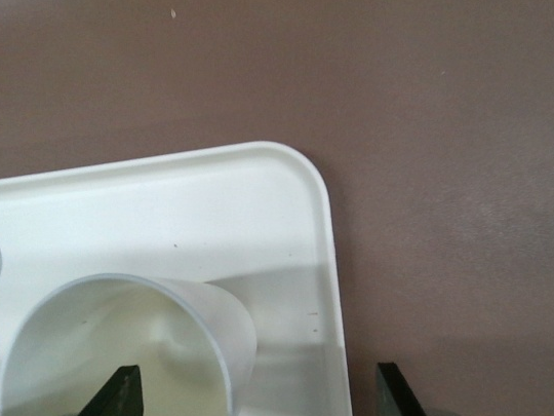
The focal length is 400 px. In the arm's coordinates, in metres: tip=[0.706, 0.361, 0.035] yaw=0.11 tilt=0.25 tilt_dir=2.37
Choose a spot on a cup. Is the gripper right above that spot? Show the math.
Cup: at (187, 332)
Spot straight below the gripper: (258, 370)
Offset right in the picture ≈ -0.044 m
Offset up in the picture ≈ 0.009 m
Picture right, in the arm's axes = (cos(yaw), sin(yaw)) = (cos(0.11), sin(0.11)) = (0.994, 0.110)
Picture up, in the arm's axes = (-sin(yaw), cos(yaw)) = (-0.110, 0.994)
Move = offset right · picture right + offset up · picture up = -0.044 · (0.994, 0.110) + 0.009 · (-0.110, 0.994) = (-0.045, 0.004) m
Target = tip + move = (0.706, 0.361) + (-0.045, 0.004) = (0.661, 0.365) m
Distance to move = √((-0.045)² + 0.004²) = 0.045 m
Lined up (within 0.02 m)? 0.045 ≥ 0.02, so no
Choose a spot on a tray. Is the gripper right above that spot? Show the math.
Tray: at (233, 218)
Spot straight below the gripper: (258, 370)
Offset right in the picture ≈ -0.020 m
Offset up in the picture ≈ 0.067 m
Picture right, in the arm's axes = (cos(yaw), sin(yaw)) = (cos(0.11), sin(0.11)) = (0.994, 0.110)
Picture up, in the arm's axes = (-sin(yaw), cos(yaw)) = (-0.110, 0.994)
Move = offset right · picture right + offset up · picture up = -0.020 · (0.994, 0.110) + 0.067 · (-0.110, 0.994) = (-0.027, 0.064) m
Target = tip + move = (0.706, 0.361) + (-0.027, 0.064) = (0.679, 0.425) m
Distance to move = √((-0.027)² + 0.064²) = 0.069 m
Lined up (within 0.02 m)? 0.069 ≥ 0.02, so no
